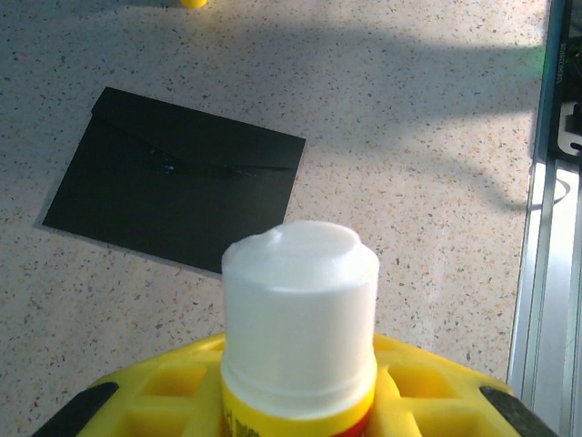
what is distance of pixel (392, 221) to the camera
284 mm
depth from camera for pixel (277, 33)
325 mm
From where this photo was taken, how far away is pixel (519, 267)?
282 mm
